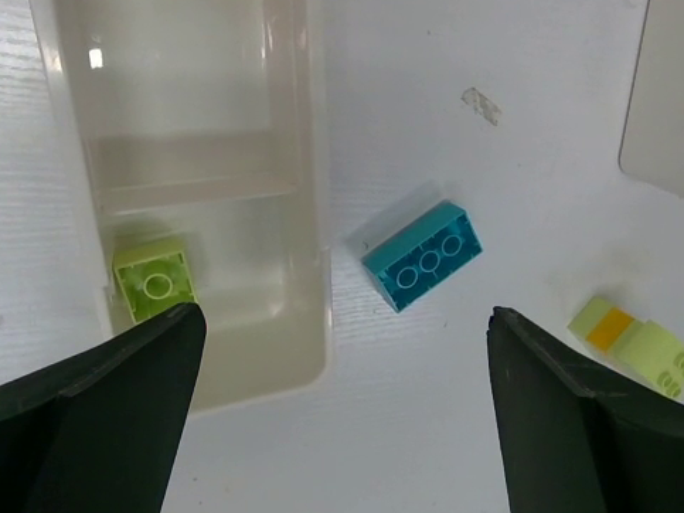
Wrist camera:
pixel (412, 337)–the teal brick at (422, 255) distance	7.0 cm
distance camera to the narrow tray at (189, 67)	25.5 cm
relative depth pixel (404, 404) wrt pixel (671, 421)	30.8 cm
